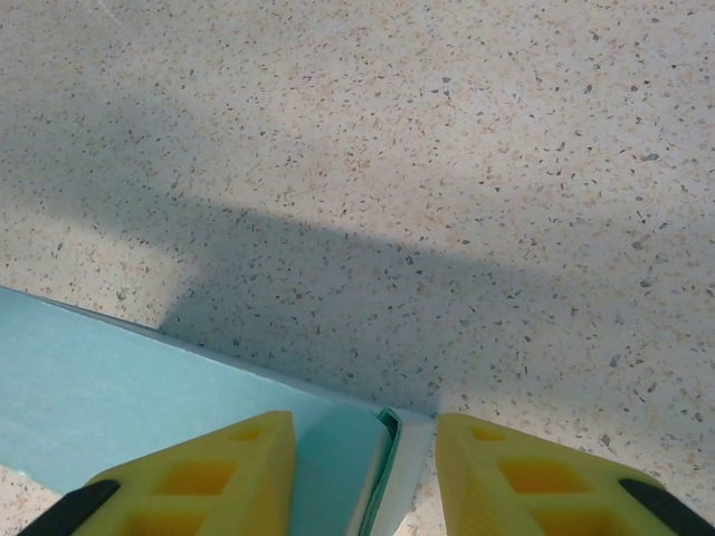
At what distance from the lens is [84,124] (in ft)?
0.99

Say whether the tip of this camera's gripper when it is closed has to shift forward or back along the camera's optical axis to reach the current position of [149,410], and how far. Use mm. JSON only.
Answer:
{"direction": "forward", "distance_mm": 20}

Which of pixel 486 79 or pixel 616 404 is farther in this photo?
pixel 486 79

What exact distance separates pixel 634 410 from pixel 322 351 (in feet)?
0.44

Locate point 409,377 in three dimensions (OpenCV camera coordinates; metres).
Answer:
(0.023, 0.048, 0.199)

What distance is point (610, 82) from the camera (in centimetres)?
21.6

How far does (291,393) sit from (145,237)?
0.648 feet

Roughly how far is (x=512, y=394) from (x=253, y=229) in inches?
6.15

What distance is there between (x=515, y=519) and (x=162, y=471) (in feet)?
0.17

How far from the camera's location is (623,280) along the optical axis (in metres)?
0.19

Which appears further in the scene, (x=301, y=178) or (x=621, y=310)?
(x=301, y=178)

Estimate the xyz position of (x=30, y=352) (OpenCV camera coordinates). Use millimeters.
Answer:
(-97, 24, 128)

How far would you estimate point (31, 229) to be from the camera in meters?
0.29

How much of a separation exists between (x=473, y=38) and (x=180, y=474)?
256mm

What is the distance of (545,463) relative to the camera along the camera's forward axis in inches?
2.79

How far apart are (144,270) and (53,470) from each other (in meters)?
0.15

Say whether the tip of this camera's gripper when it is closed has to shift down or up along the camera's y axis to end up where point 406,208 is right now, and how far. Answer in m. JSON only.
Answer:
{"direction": "up", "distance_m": 0.067}

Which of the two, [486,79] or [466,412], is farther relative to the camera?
[486,79]

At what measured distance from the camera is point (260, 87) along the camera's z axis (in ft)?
0.89

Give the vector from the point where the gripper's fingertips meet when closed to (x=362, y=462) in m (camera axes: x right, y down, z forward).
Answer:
(-0.001, 0.007, 0.001)

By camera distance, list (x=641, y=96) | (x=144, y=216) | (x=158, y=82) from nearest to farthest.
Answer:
(x=641, y=96) → (x=144, y=216) → (x=158, y=82)

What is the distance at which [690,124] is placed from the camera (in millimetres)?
200

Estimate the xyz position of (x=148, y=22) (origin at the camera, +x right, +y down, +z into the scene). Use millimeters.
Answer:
(-155, -183, 317)

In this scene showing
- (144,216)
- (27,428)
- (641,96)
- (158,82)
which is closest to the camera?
(27,428)

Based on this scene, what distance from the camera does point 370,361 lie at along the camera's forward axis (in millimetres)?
205

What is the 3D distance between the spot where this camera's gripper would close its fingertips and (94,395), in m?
0.08

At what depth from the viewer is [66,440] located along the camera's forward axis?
116mm
